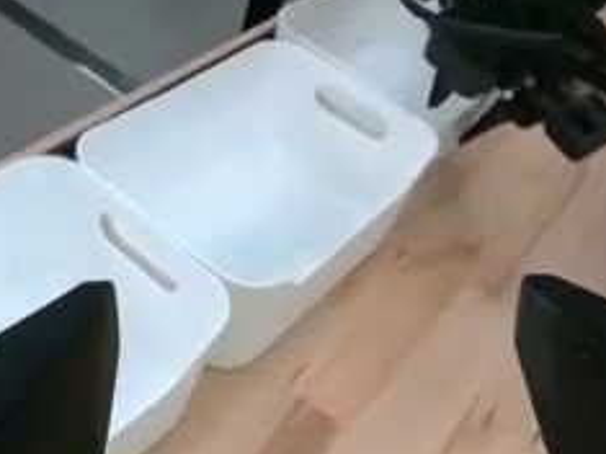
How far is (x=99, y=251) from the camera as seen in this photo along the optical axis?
16.61 inches

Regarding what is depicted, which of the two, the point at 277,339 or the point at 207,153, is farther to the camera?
the point at 207,153

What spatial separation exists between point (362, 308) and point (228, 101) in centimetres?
15.6

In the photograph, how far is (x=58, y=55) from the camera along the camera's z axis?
204.2 centimetres

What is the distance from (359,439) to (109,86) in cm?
170.5

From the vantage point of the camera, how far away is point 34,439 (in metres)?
0.076

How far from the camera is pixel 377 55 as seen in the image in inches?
25.53

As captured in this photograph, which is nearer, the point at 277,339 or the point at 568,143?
the point at 277,339

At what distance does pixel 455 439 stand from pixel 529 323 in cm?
37.4

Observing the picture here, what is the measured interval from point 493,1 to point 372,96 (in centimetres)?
9.4

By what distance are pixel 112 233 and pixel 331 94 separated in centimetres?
19.8

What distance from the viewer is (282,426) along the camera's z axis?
1.440 ft

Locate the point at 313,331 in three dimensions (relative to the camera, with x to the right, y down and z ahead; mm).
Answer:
(5, 59, 489)

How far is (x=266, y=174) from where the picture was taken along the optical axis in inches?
22.01

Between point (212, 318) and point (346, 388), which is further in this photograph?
point (346, 388)

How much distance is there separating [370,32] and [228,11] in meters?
1.826

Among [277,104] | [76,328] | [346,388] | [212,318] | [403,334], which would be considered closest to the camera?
[76,328]

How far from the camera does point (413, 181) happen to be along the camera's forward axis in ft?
1.662

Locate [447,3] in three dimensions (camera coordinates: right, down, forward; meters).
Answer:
(0.089, -0.139, 0.520)

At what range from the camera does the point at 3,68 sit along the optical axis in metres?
1.957

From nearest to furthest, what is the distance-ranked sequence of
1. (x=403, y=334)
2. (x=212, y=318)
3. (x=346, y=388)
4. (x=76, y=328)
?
1. (x=76, y=328)
2. (x=212, y=318)
3. (x=346, y=388)
4. (x=403, y=334)

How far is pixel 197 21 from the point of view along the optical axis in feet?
7.553

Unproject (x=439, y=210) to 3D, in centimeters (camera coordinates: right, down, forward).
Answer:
(9.4, -1.3, 59.5)
